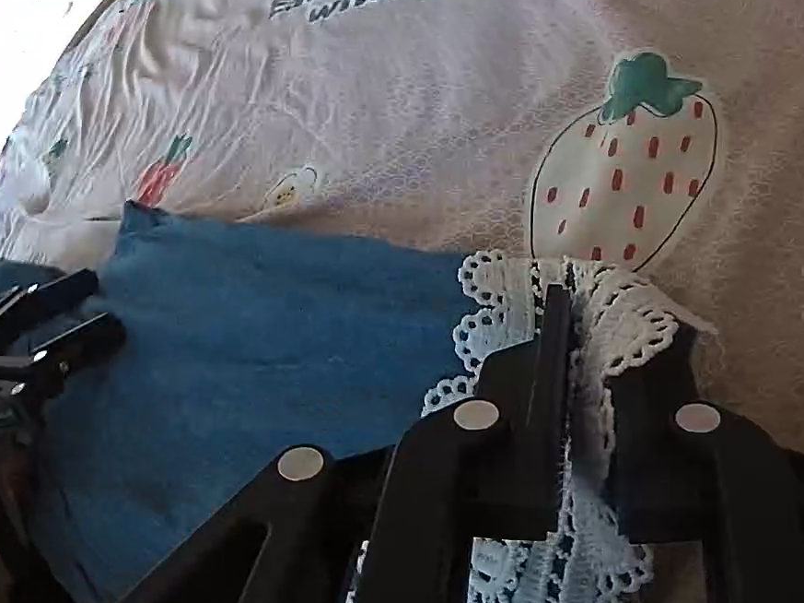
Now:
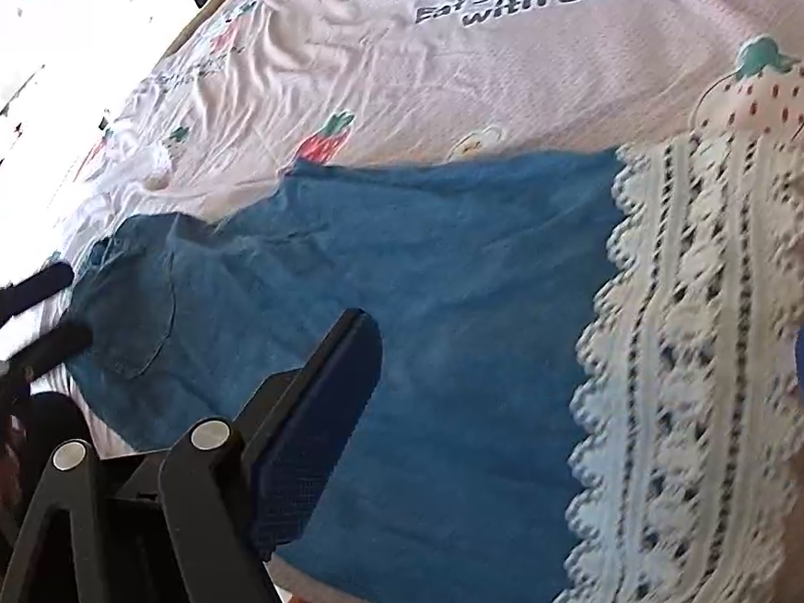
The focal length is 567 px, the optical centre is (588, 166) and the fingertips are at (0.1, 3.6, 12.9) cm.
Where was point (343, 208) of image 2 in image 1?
[157, 282]
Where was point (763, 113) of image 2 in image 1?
[634, 185]
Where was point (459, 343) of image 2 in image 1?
[238, 490]
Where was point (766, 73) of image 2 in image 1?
[641, 117]
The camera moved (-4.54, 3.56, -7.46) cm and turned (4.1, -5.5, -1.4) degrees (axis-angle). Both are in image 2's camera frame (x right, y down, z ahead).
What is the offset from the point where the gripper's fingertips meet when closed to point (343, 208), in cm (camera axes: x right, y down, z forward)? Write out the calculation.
Same point in image 1: (157, 282)
Lens distortion: too large to triangulate
Depth by eye ≈ 26.8 cm
Right of the camera ≈ -12.4 cm
Down from the camera ≈ 2.1 cm
From the fingertips = (right, down, depth) - fingertips = (-12.4, 2.1, 26.8) - (0.1, 3.6, 12.9) = (-12.5, -1.5, 13.9) cm
Between the fingers? no
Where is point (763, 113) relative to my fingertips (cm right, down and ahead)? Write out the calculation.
Same point in image 1: (634, 185)
Lens distortion: small
Corrected for the turn = (634, 185) rotated by (-4.1, 5.5, 1.4) degrees = (689, 228)
Disparity in y = 228 - 113 = 115 px
Pixels from centre = 228 - 166 = 62 px
Depth = (focal length · move down - pixels from centre · move ahead) / disparity = (567 · 3.56 - 62 · (-7.46)) / 115 = (2018.52 - (-462.52)) / 115 = 2481.04 / 115 = 21.6 cm
Right of the camera ≈ 6.9 cm
Down from the camera ≈ -2.1 cm
From the fingertips = (right, down, depth) - fingertips = (6.9, -2.1, 21.6) - (0.1, 3.6, 12.9) = (6.8, -5.7, 8.7) cm
Between the fingers? no
